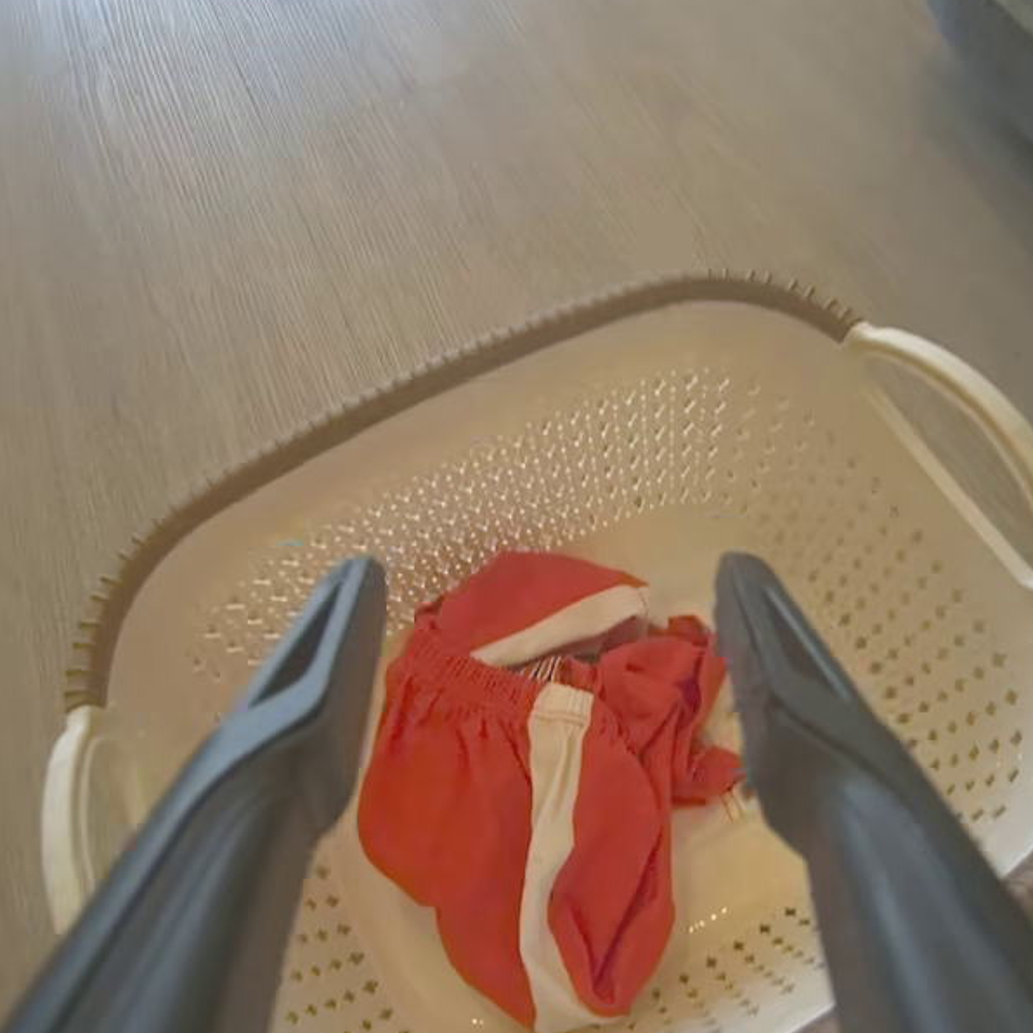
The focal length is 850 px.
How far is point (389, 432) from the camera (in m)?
0.304
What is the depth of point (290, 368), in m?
0.497
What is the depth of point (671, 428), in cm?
36.9
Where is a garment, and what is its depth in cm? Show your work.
Location: (531, 775)
Edges: (457, 971), (626, 575)
Span in the image = sqrt((626 - 457)^2 + (971 - 575)^2) = 431 px
Actual span ≈ 16.6 cm
Depth = focal length * actual span / span in the image = 850 * 16.6 / 431 = 32.7 cm
